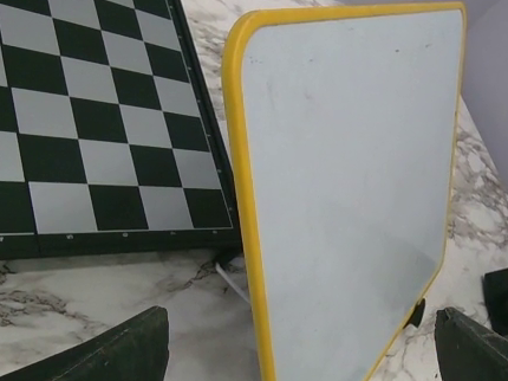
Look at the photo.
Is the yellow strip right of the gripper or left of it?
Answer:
left
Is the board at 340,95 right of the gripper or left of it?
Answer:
right
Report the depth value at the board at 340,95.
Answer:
25.1cm
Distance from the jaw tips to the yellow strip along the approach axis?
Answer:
10.2cm
